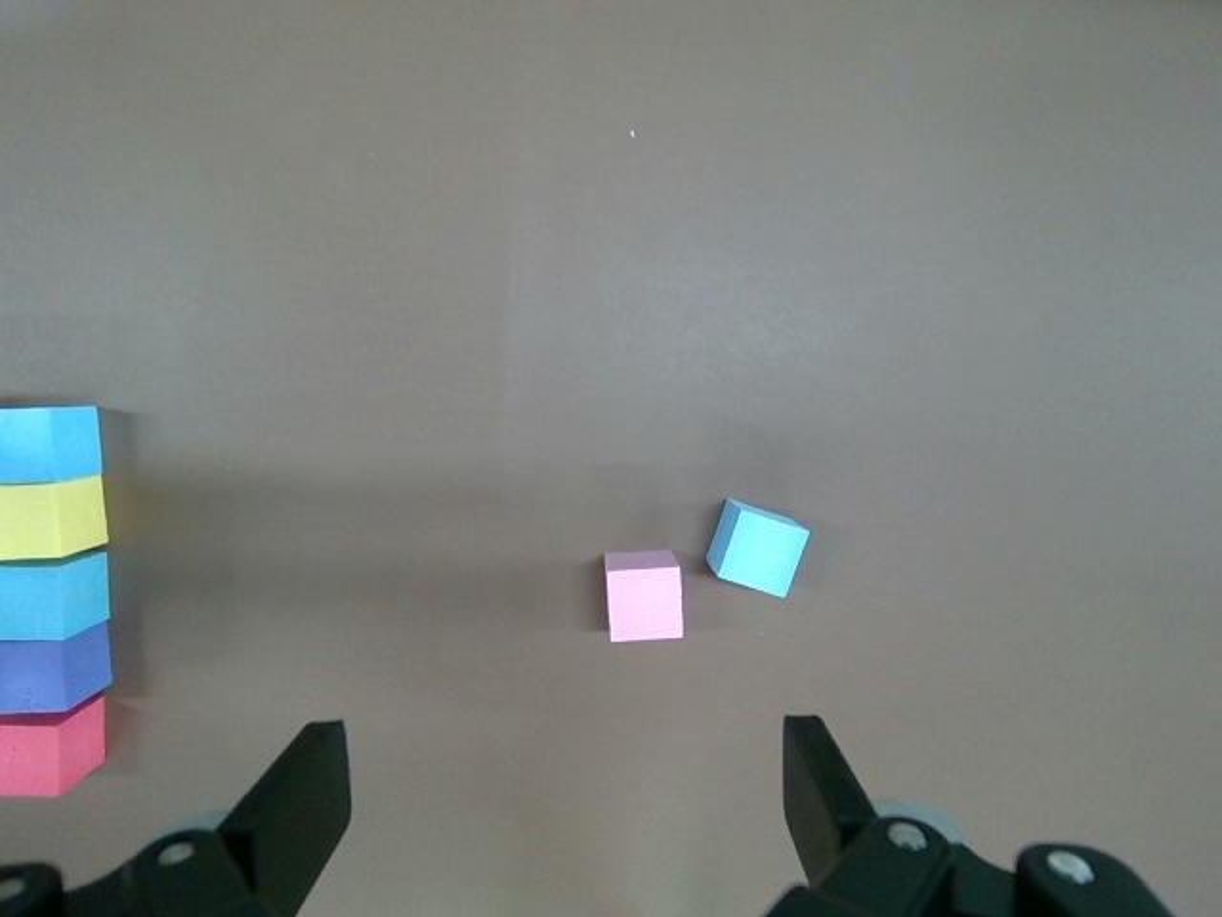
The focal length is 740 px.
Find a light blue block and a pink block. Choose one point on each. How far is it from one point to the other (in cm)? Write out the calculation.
Light blue block: pixel (48, 444), depth ≈ 57.4 cm
Pink block: pixel (642, 577), depth ≈ 60.1 cm
Difference across the image ≈ 47.9 cm
Depth difference = 60.1 - 57.4 = 2.7 cm
Distance = sqrt(difference across the image^2 + depth difference^2) = sqrt(47.9^2 + 2.7^2) = 48.0 cm
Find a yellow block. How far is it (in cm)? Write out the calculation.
Pixel: (48, 520)
Edges: (48, 485), (55, 557)
Size in pixels = sqrt((55 - 48)^2 + (557 - 485)^2) = 72 px
Actual size ≈ 5.8 cm
Depth = focal length * actual size / size in pixels = 740 * 5.8 / 72 = 59.6 cm
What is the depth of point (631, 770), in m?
0.682
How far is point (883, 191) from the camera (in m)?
0.630
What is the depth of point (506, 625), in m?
0.662
